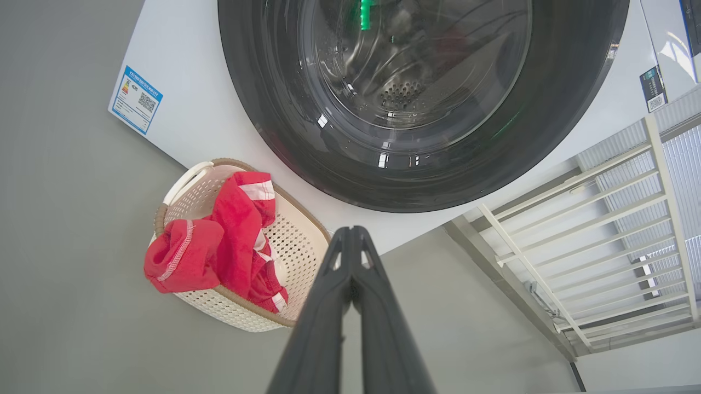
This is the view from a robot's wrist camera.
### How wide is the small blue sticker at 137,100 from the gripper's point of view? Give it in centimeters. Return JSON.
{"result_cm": 7.7}

